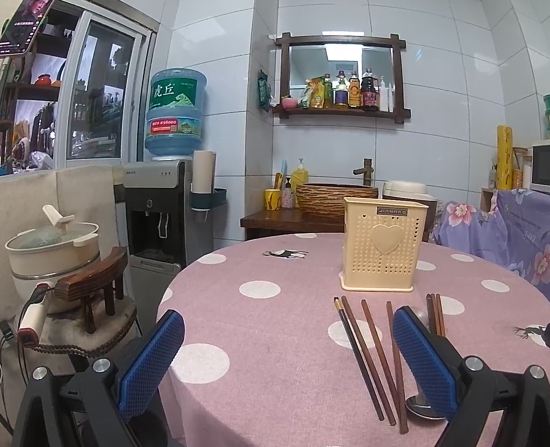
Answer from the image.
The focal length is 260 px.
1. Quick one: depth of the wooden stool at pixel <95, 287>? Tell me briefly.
Roughly 40.8 cm.
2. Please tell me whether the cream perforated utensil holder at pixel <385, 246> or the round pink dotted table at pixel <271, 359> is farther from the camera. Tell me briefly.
The cream perforated utensil holder, it's more distant.
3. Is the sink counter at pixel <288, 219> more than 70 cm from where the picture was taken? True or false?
true
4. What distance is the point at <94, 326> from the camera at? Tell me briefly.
Maybe 42.0 cm.
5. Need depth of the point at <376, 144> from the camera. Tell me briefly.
About 132.1 cm from the camera.
